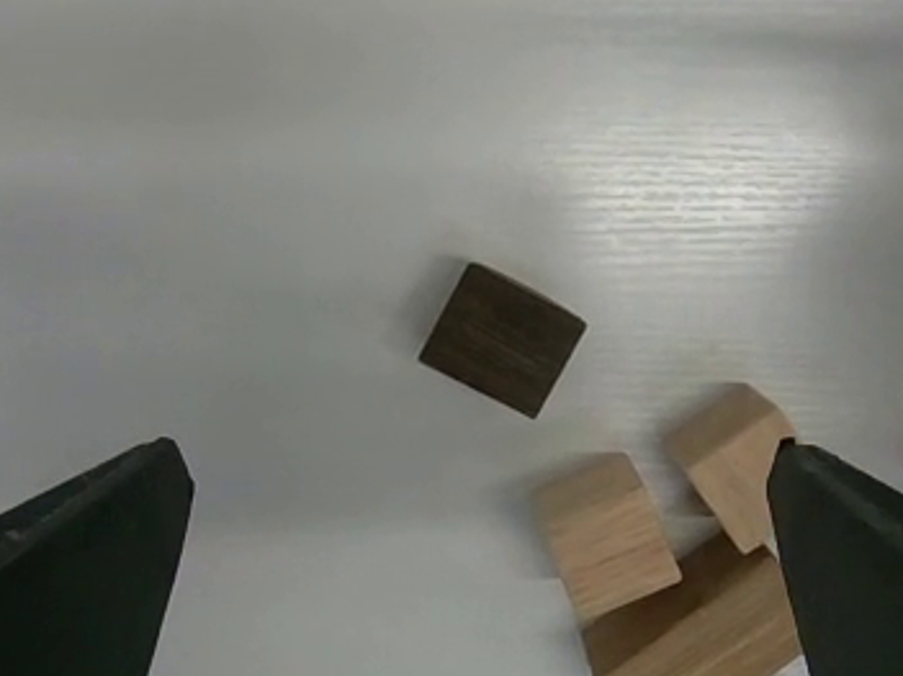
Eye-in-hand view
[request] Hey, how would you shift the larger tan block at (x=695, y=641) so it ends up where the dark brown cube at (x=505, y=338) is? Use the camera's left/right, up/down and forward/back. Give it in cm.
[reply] 5.1 cm left, then 8.1 cm up, then 0.5 cm back
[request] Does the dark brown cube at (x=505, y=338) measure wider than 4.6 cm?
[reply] no
